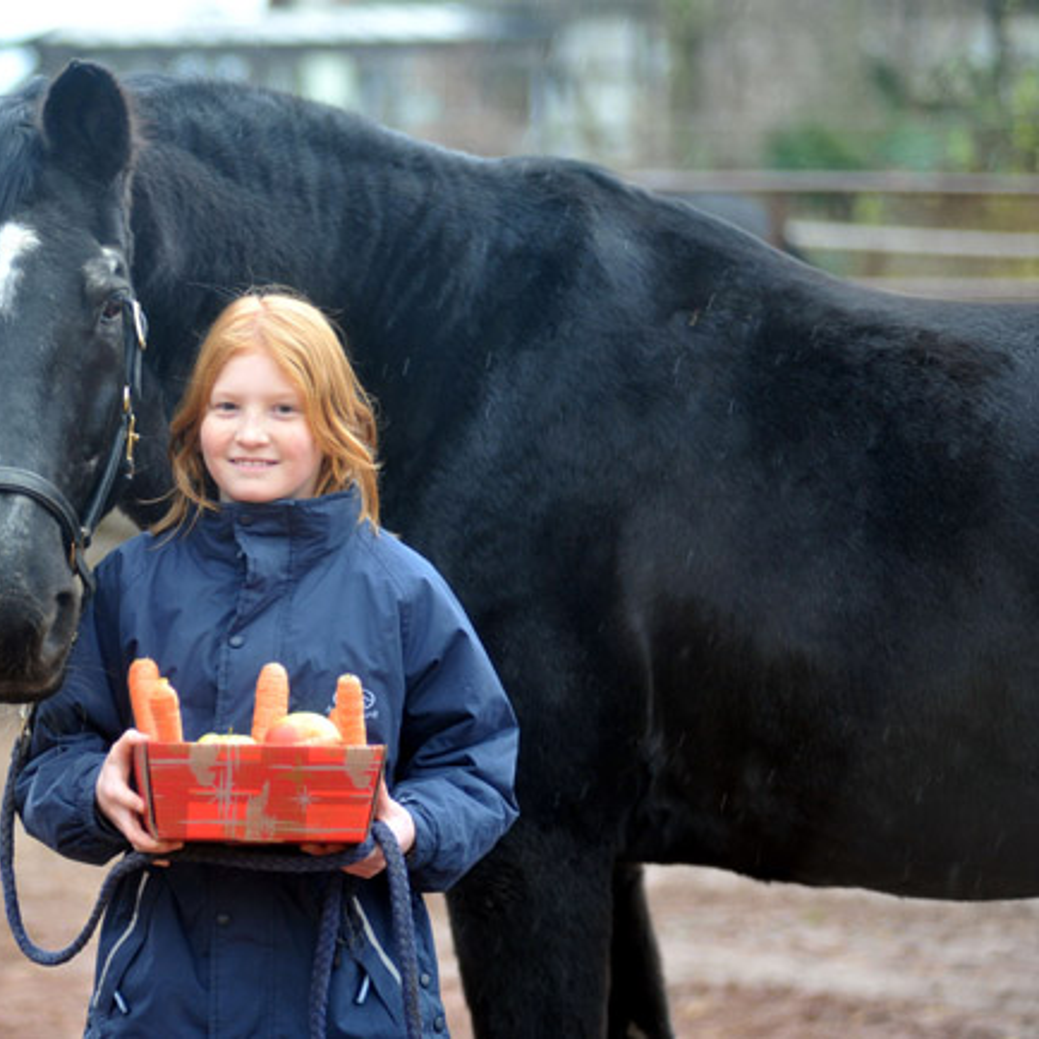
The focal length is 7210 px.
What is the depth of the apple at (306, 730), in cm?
714.5
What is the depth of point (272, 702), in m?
7.194
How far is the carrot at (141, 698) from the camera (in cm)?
723.0
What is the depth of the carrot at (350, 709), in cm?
717.3
